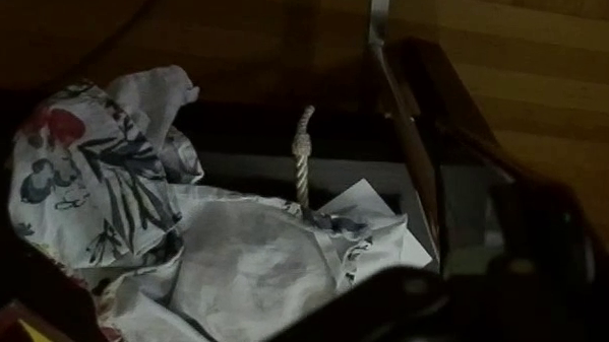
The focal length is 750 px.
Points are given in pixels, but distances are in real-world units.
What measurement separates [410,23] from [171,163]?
1.863 feet

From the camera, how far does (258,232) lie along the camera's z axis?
0.747 meters

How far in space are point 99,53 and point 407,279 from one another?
1106mm

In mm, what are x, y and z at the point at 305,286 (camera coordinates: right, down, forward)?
(2, 115, 748)

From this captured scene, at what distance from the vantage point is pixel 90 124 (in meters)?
0.732

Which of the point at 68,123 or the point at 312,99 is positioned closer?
the point at 68,123

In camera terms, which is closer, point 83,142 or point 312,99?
point 83,142

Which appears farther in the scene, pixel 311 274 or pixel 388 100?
pixel 388 100

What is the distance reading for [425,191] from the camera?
679 mm

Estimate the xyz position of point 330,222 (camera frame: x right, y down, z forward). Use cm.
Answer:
(2.8, 5.2, 75.5)

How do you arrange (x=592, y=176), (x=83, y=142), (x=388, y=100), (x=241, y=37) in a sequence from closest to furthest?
1. (x=83, y=142)
2. (x=388, y=100)
3. (x=241, y=37)
4. (x=592, y=176)

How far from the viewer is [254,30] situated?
3.785 ft

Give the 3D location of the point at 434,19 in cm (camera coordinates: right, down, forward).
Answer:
(20.6, -24.0, 116.0)

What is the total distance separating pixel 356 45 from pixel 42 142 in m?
0.577

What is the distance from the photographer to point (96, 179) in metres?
0.714

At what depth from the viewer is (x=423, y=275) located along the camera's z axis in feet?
0.400

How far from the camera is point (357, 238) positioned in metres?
0.750

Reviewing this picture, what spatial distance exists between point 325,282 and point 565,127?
69.5cm

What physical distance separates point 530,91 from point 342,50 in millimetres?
331

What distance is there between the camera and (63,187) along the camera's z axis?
715mm

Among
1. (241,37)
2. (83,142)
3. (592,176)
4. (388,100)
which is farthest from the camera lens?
(592,176)

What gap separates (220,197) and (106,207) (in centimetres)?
10.4

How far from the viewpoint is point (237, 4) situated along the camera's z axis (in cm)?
113.3
